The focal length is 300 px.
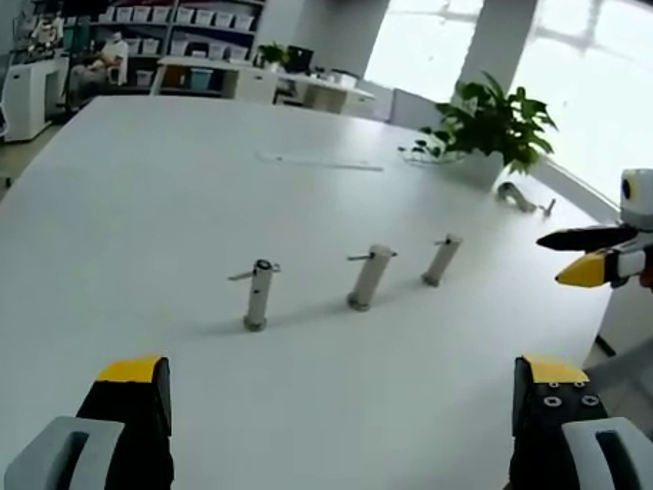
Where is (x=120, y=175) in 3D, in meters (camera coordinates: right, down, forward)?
(-0.307, -0.099, 0.365)

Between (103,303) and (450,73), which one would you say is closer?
(103,303)

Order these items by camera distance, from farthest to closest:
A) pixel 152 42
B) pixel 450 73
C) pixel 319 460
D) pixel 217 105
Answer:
pixel 152 42 → pixel 450 73 → pixel 217 105 → pixel 319 460

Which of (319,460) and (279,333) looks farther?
(279,333)

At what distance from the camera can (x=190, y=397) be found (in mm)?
169

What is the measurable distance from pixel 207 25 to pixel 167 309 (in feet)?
16.58

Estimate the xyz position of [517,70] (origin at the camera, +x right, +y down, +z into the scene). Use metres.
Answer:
(1.691, -1.526, 1.948)

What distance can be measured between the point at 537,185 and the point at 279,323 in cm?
176.8

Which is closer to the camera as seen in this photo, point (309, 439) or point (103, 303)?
point (309, 439)

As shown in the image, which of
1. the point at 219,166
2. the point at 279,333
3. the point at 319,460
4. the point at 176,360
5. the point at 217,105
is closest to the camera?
the point at 319,460

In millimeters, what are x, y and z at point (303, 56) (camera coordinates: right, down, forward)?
(-299, -2292, 3171)

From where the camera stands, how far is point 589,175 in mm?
1633

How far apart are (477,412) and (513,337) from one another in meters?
0.13

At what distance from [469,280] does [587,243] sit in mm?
175

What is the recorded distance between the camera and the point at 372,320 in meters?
0.28

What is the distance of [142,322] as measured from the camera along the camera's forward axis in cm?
20.2

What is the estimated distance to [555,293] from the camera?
41.5 cm

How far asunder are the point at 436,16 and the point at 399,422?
13.105 ft

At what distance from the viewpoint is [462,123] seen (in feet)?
2.63

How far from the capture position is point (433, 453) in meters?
0.17

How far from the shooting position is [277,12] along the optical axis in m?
3.91

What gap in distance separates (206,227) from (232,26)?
4993mm

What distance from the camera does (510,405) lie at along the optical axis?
8.53 inches
